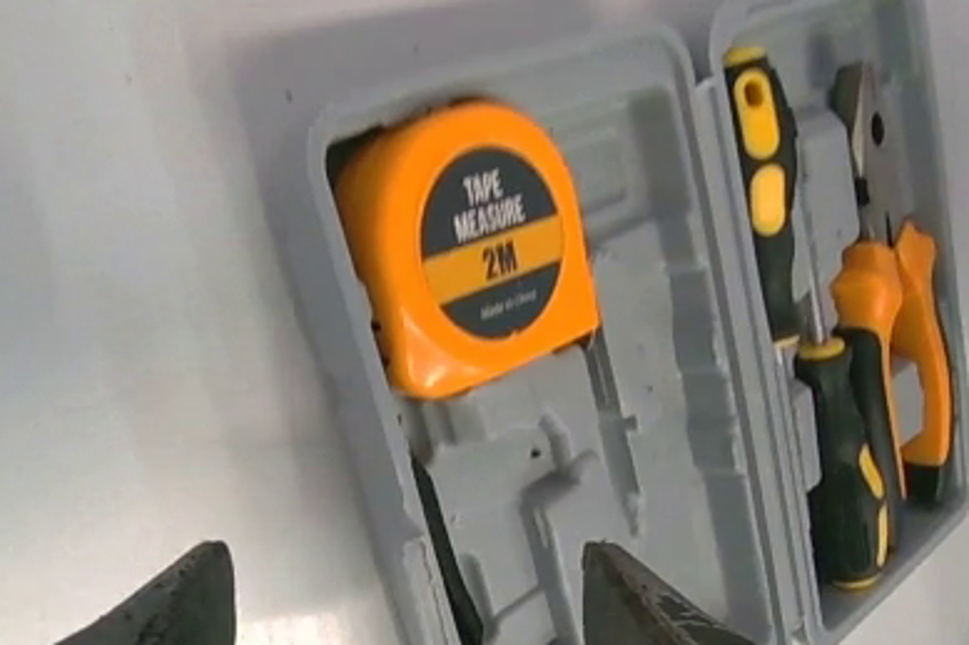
The separation between the fingertips and the tool case near (x=653, y=439) measures 134 mm.
Relative to the jaws, the side-to-side position of the tape measure near (x=459, y=210) is 11 mm to the right.
Compared with the jaws, the screwdriver near (x=848, y=509) is off to the right.
